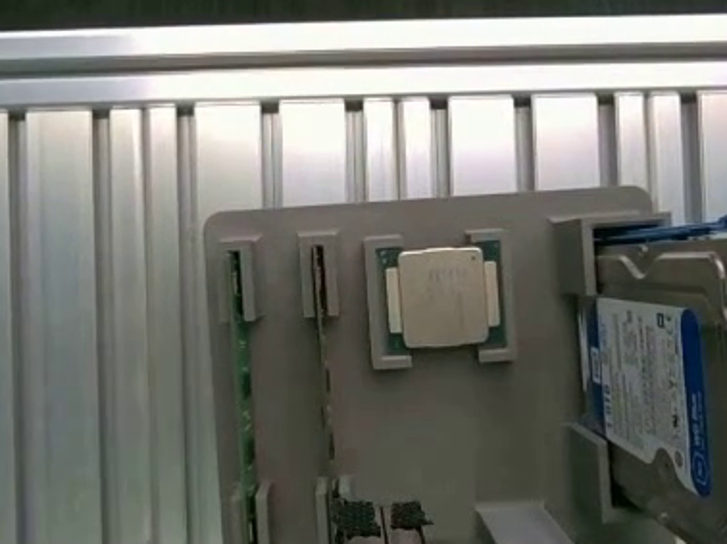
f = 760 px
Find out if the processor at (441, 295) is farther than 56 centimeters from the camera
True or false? False.
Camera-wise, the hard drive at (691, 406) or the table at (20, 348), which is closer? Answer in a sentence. Of the hard drive at (691, 406) and the table at (20, 348), the lower depth value goes to the hard drive.
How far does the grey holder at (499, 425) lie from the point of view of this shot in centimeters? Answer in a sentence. Relative to the camera, the grey holder at (499, 425) sits at a depth of 35 centimeters.
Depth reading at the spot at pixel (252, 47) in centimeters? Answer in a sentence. From where the picture was taken, the spot at pixel (252, 47) is about 35 centimeters away.
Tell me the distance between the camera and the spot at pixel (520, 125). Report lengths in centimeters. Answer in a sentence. In camera coordinates, the spot at pixel (520, 125) has a depth of 36 centimeters.
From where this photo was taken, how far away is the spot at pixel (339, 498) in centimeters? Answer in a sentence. The camera sees the spot at pixel (339, 498) at a depth of 33 centimeters.
